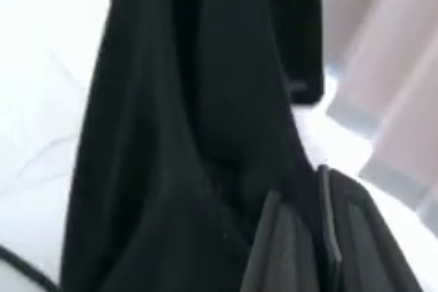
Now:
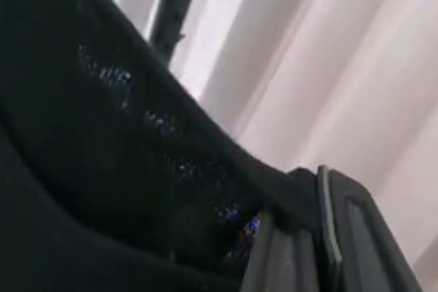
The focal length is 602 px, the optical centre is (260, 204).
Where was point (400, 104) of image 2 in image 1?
out of view
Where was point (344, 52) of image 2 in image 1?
out of view
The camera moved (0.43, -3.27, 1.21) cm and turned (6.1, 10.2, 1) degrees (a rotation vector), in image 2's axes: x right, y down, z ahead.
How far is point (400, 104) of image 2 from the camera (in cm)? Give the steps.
In image 1: out of view, so can't triangulate
Estimated depth: about 122.2 cm
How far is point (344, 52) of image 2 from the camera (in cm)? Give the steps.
In image 1: out of view, so can't triangulate
Estimated depth: about 128.1 cm
